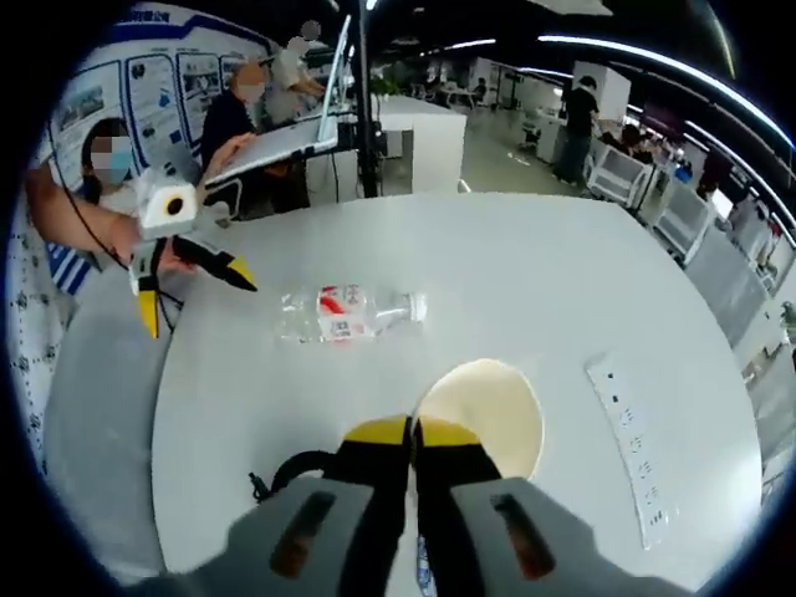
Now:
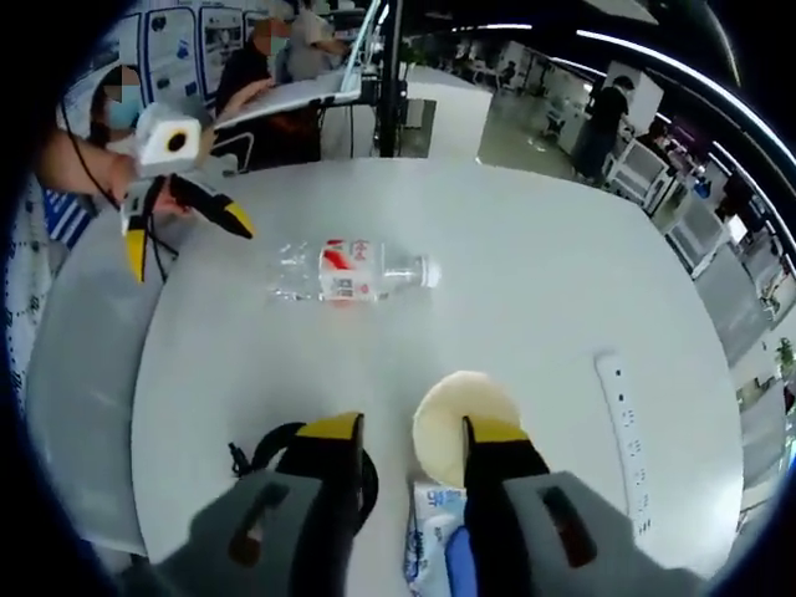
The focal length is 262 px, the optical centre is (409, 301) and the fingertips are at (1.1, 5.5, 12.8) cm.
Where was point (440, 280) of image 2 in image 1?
[428, 314]
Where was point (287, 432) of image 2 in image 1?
[306, 458]
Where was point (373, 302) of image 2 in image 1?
[370, 339]
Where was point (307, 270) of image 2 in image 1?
[307, 316]
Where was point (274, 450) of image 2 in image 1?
[292, 475]
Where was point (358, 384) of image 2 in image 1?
[364, 411]
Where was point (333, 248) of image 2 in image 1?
[329, 294]
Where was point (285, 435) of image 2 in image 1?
[303, 461]
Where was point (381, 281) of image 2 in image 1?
[374, 321]
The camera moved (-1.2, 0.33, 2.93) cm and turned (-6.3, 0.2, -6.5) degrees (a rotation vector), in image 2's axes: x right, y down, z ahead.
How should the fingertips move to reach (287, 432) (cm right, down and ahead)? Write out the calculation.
Same point in image 1: (306, 458)
Lens distortion: too large to triangulate
Depth by eye ~ 18.4 cm
Right of the camera ~ -10.3 cm
Down from the camera ~ 11.0 cm
From the fingertips = (right, down, depth) - fingertips = (-10.3, 11.0, 18.4) - (1.1, 5.5, 12.8) = (-11.4, 5.5, 5.6) cm
Would closing now pinch that exact spot? no
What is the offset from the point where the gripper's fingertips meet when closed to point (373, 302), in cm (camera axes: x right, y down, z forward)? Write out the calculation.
Same point in image 1: (370, 339)
Lens distortion: small
With the camera's turn undone = (370, 339) rotated by (6.3, -0.2, 6.5) degrees = (367, 305)
Shift in x = 367 - 373 = -6 px, too small to triangulate
Depth by eye ~ 27.5 cm
Right of the camera = (x - centre x) * depth / focal length = (373 - 409) * 27.5 / 262 = -3.8 cm
Down from the camera = (y - centre y) * depth / focal length = (302 - 301) * 27.5 / 262 = 0.1 cm
From the fingertips = (right, down, depth) - fingertips = (-3.8, 0.1, 27.5) - (1.1, 5.5, 12.8) = (-4.9, -5.4, 14.7) cm
Would closing now pinch that exact spot? no
